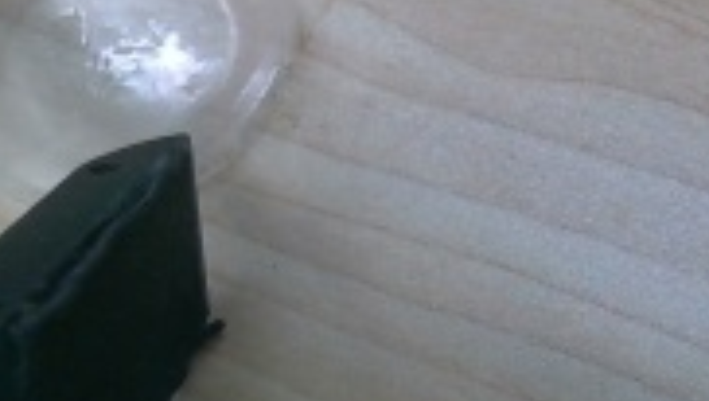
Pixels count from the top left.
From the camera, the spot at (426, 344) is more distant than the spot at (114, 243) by 1.2 in.
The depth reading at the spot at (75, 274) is 2.7 in.
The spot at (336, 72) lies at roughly 4.8 in from the camera.
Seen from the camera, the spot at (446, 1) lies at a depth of 4.9 in.
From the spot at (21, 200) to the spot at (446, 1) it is 2.5 in.
